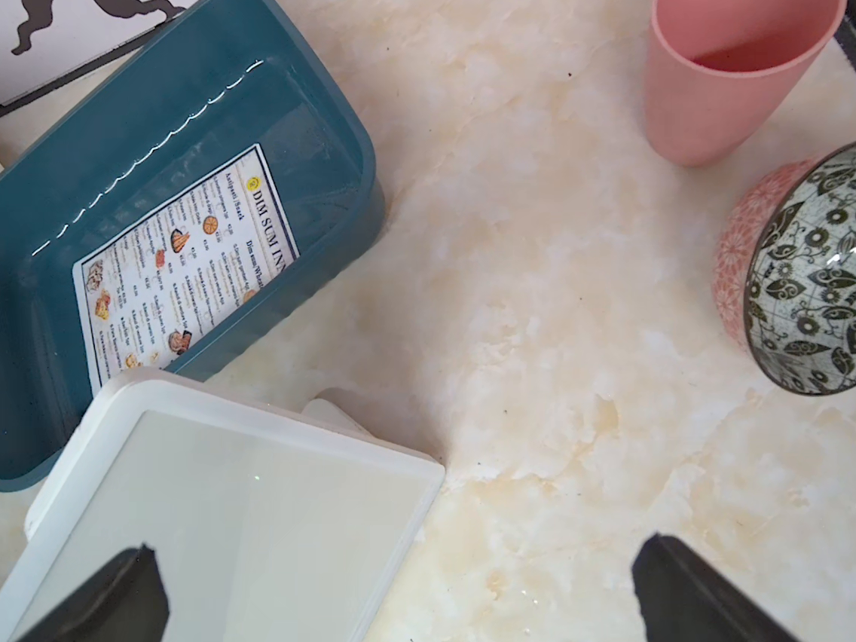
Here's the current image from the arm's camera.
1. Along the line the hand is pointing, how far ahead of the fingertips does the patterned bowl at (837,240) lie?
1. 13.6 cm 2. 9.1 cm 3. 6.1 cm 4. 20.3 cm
4
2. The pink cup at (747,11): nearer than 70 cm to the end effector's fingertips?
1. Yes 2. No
1
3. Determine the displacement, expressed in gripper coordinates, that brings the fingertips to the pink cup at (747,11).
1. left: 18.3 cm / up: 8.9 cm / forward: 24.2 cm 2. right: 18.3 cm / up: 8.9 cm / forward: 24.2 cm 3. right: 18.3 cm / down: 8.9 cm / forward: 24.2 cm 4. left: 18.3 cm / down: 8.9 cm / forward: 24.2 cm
2
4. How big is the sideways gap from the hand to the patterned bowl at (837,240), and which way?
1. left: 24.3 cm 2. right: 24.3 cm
2
